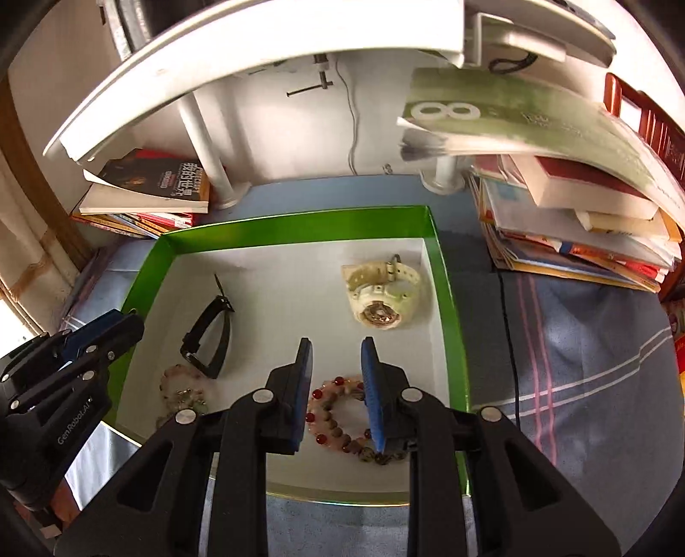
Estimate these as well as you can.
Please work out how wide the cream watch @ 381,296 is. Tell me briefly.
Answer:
Something like 63 mm.
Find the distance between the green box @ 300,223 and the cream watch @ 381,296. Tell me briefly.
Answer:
Roughly 93 mm.
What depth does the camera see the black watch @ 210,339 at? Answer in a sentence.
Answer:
The depth is 230 mm.
